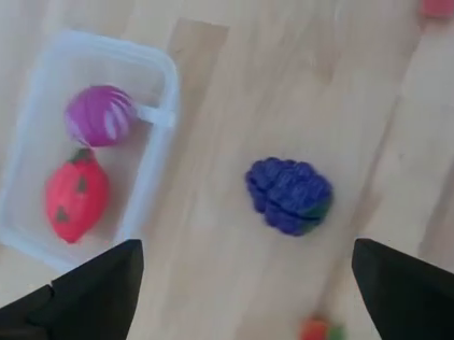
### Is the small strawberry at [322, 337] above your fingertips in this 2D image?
no

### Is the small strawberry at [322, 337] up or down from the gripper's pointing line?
down

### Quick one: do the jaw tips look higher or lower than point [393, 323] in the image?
higher

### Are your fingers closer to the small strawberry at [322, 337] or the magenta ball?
small strawberry

